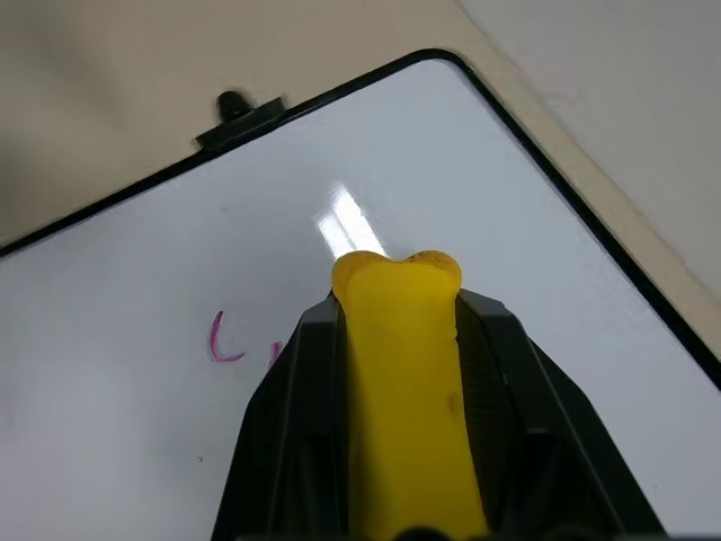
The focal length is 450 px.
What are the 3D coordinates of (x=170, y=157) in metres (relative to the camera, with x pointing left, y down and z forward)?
(0.069, -0.042, 0.166)

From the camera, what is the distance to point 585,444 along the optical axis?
0.061 meters

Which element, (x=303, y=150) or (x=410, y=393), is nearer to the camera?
(x=410, y=393)

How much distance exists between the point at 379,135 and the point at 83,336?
108 mm

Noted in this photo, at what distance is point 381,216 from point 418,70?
0.184ft

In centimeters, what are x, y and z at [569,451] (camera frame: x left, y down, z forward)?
(-2.9, 2.5, 6.0)

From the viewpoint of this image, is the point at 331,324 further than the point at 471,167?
No

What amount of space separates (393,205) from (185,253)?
0.065 metres

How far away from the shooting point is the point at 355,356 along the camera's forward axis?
0.090m

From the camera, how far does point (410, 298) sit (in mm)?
95

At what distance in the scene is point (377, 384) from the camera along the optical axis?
3.40 inches

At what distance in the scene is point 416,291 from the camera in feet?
0.315

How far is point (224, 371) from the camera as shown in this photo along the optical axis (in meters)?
0.123

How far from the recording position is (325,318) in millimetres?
89

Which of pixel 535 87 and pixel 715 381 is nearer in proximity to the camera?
pixel 715 381

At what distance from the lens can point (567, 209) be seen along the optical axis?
5.12 inches

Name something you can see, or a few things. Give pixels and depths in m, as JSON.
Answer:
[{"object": "eraser", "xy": [403, 372], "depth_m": 0.088}]

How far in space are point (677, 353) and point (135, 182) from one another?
0.592 ft
